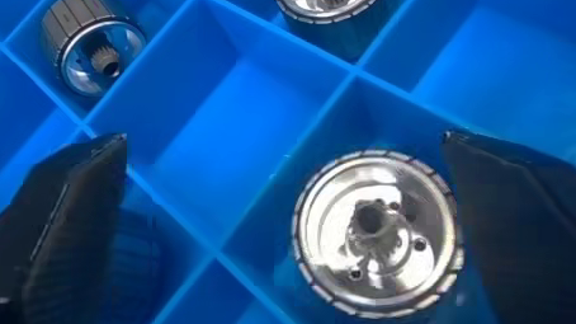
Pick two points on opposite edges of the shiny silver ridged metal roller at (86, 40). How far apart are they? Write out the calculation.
True size ~ 3.0 cm
Edge pixels: (57, 70), (119, 8)
Size in pixels = sqrt((119 - 57)**2 + (70 - 8)**2) = 88 px
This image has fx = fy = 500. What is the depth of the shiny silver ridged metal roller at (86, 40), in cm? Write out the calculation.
Depth = focal length * true size / size in pixels = 500 * 3.0 / 88 = 17.0 cm
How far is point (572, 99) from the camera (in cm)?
12.7
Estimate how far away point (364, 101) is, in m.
0.127
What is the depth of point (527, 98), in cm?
13.0
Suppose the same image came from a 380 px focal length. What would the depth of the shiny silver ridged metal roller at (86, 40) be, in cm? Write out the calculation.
Depth = focal length * true size / size in pixels = 380 * 3.0 / 88 = 13.0 cm
